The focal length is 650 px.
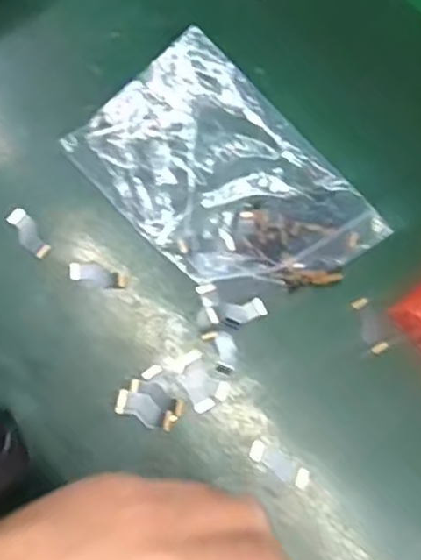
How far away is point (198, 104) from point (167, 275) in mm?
94

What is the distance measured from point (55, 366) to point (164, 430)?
0.060 m

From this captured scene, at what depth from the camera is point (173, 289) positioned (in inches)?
12.66

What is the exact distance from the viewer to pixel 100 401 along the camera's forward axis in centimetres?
30.5

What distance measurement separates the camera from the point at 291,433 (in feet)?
0.996

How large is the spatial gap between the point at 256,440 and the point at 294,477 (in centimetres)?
2.4

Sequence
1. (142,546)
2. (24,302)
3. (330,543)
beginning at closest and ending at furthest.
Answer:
(142,546) < (330,543) < (24,302)

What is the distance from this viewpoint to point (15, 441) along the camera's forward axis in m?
0.224

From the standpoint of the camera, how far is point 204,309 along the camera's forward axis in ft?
1.044

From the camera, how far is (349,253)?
1.044ft

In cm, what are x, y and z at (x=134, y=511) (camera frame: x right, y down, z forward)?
(-2.6, 8.0, 22.6)

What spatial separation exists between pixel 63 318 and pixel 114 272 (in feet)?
0.109

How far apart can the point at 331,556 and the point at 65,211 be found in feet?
0.680

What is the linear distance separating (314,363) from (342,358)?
1.4 cm

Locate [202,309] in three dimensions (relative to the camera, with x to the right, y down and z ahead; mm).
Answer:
(-4, 15, 318)

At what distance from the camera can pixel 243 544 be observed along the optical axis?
227mm

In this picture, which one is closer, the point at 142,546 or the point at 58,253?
the point at 142,546

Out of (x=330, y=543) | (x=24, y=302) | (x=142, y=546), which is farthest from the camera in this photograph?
(x=24, y=302)

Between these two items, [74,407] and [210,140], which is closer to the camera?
[74,407]

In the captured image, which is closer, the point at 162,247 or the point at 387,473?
the point at 387,473

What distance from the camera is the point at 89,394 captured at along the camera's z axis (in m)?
0.306

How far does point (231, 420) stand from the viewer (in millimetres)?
304

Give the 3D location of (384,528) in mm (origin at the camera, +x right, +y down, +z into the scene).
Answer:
(79, 112, 290)
